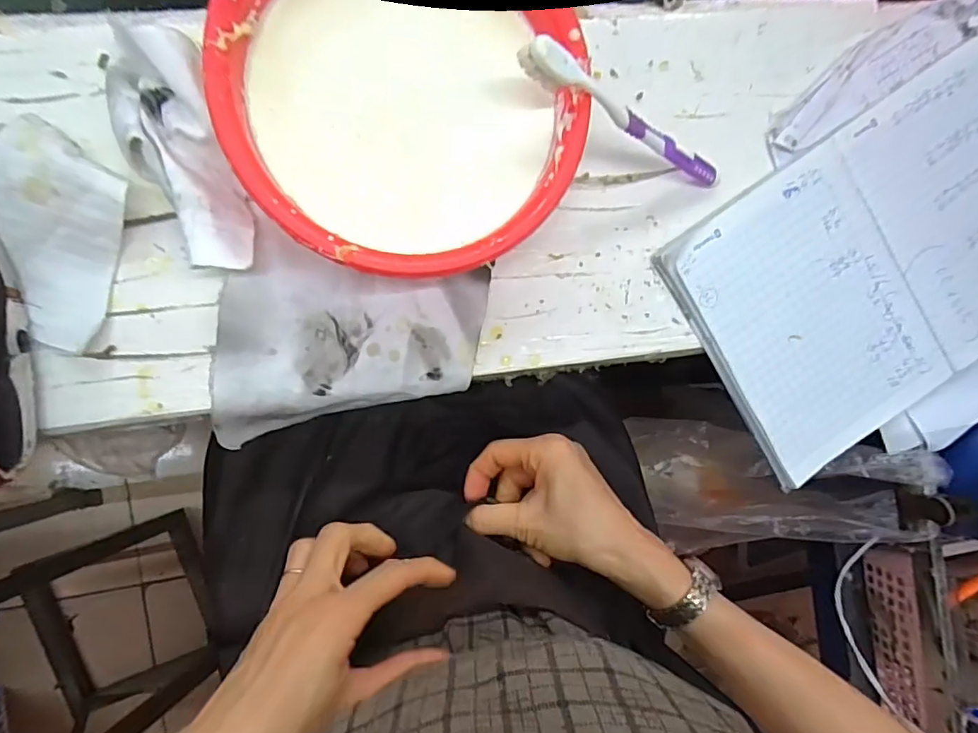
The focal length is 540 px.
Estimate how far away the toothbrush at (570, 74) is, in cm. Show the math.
Opposite edges: (526, 45), (710, 187)
Real size across the line of sight ≈ 13.7 cm
Size in the image = √((710 − 526)² + (187 − 45)²) = 232 px
Distance = focal length × real size / size in the image = 540 × 13.7 / 232 = 31.9 cm
